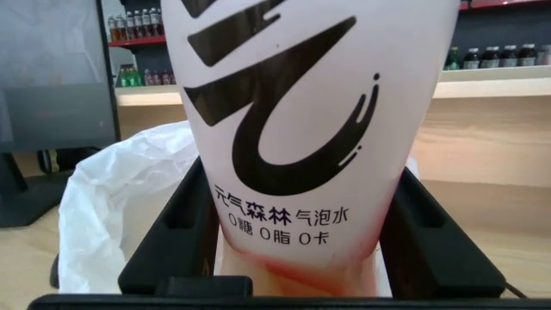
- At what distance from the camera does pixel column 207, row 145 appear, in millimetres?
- 71 millimetres
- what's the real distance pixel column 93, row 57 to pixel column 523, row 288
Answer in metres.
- 0.614 metres
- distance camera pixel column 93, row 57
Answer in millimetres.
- 439 millimetres
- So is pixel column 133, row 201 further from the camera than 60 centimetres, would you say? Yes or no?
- no
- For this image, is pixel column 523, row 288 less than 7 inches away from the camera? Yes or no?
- no
